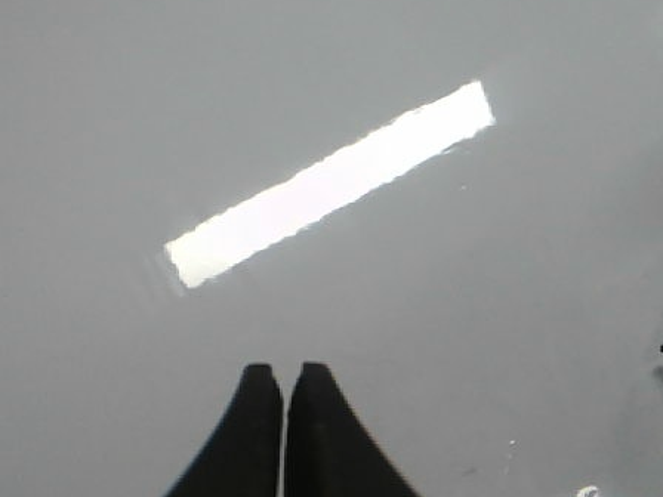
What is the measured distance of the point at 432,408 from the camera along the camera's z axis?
0.355 metres

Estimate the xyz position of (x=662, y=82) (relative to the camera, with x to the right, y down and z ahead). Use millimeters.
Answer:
(193, -98, 440)

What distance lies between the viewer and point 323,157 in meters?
0.407

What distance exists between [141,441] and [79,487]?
3.3 centimetres

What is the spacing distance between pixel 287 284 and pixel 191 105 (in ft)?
0.401

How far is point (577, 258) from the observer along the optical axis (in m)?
0.391

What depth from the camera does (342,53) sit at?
0.436 m

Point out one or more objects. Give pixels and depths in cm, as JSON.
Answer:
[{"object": "whiteboard", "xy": [105, 105], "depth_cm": 40.7}]

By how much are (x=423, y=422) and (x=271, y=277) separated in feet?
0.337

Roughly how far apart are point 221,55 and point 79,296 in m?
0.166

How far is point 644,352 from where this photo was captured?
0.372 m

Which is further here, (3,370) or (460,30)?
(460,30)

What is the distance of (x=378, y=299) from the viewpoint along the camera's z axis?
37.6 centimetres

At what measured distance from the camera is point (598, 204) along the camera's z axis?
40.5 centimetres

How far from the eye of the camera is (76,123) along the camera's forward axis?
0.401 meters

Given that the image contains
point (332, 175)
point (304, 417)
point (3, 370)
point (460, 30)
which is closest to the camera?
point (304, 417)

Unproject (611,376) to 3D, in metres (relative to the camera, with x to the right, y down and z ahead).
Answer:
(0.134, 0.061, 0.366)

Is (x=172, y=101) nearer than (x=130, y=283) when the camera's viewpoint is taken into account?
No
